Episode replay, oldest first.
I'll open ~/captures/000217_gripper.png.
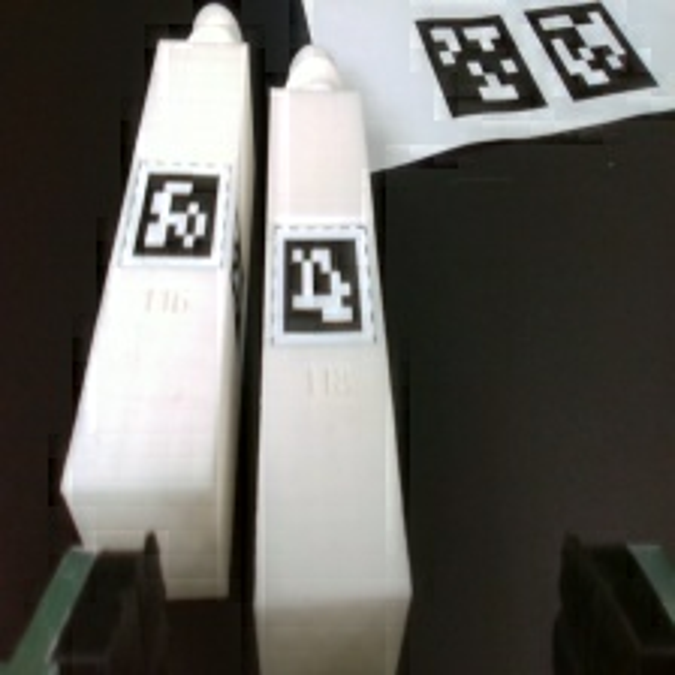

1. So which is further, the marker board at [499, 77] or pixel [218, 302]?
marker board at [499, 77]
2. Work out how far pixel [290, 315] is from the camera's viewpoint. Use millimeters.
120
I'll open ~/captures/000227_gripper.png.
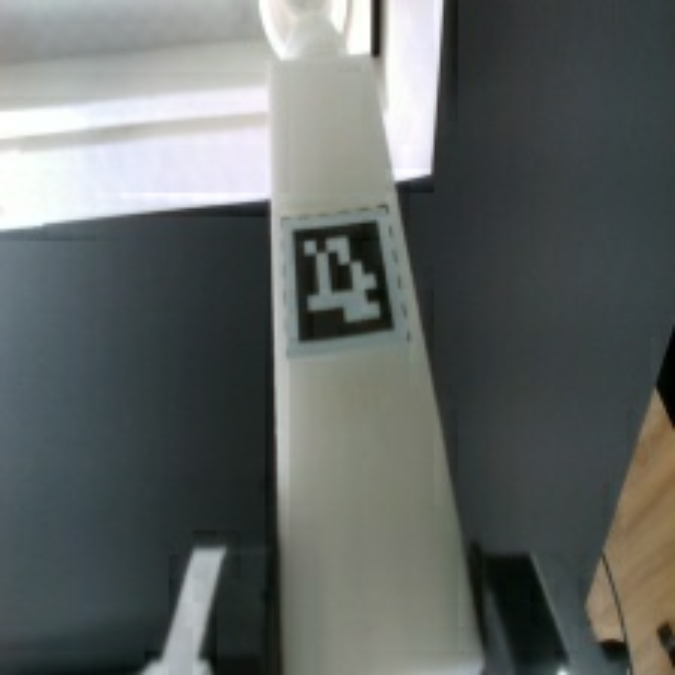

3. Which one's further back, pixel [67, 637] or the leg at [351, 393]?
pixel [67, 637]
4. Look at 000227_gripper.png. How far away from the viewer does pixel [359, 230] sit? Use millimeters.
101
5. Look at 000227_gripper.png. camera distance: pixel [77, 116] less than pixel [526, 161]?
yes
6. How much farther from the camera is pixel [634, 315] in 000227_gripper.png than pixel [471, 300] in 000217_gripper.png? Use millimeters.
129
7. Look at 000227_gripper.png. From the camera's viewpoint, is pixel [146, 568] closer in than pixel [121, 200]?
no
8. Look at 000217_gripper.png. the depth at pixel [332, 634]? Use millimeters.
97
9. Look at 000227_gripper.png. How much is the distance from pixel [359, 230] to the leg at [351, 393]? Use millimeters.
23
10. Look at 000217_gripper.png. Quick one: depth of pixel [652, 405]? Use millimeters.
153
